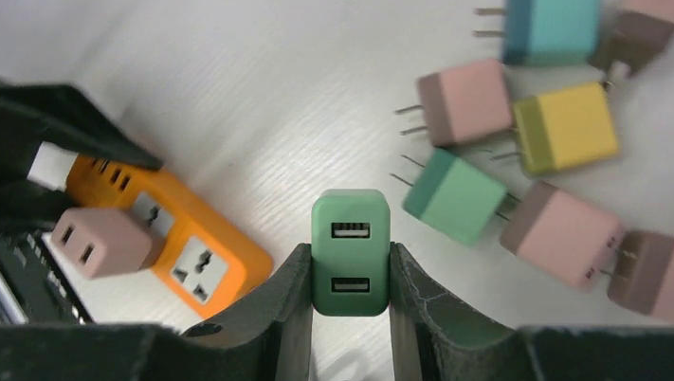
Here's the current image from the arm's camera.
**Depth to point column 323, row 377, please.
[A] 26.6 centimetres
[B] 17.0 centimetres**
[A] 26.6 centimetres

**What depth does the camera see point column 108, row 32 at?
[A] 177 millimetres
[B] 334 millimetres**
[B] 334 millimetres

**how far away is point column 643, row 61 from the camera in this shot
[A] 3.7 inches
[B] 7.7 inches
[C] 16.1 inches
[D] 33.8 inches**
[B] 7.7 inches

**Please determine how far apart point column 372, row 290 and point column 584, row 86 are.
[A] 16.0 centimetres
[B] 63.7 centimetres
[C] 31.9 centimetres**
[A] 16.0 centimetres

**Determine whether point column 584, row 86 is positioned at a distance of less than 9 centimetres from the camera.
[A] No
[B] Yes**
[A] No

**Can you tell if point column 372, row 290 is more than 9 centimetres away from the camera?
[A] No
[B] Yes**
[B] Yes

